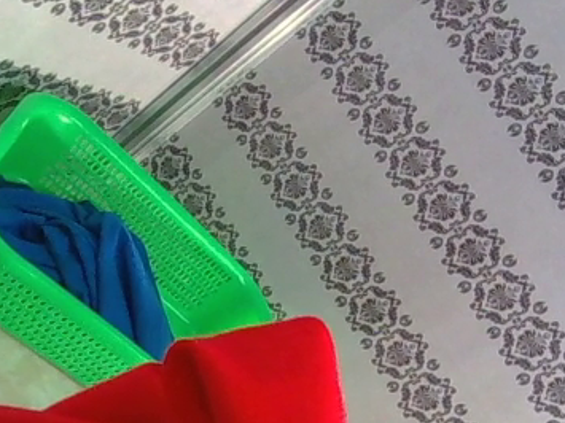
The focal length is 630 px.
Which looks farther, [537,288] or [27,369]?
[537,288]

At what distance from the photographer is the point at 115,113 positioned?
0.789 meters

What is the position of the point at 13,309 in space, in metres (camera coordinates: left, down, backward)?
(0.220, 0.080, -0.498)

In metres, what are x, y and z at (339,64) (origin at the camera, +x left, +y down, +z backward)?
(-0.067, -0.172, -0.762)

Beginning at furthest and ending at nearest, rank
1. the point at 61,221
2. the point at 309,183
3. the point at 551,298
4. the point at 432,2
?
the point at 309,183
the point at 432,2
the point at 551,298
the point at 61,221

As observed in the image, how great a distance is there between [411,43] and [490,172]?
0.171 meters

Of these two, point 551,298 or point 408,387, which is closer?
point 551,298

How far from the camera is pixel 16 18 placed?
1.828 ft

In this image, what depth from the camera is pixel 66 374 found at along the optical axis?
0.555 m

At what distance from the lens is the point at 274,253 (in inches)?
31.20

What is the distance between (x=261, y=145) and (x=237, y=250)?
0.137 m

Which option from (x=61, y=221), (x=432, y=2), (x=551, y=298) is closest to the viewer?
(x=61, y=221)

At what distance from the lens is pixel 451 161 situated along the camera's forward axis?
0.715m

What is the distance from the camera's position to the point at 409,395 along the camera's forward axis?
729mm

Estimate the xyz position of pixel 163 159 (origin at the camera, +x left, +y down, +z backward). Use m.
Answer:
(0.161, -0.068, -0.849)

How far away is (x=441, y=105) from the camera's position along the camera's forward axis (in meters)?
0.720

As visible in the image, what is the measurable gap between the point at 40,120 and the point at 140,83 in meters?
0.172

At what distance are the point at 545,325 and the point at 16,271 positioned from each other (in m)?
0.537

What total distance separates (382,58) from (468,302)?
0.973 ft

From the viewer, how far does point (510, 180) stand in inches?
27.29

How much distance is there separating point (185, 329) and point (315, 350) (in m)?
0.700

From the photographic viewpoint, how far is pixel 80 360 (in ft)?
1.737

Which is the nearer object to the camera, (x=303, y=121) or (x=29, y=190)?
(x=29, y=190)
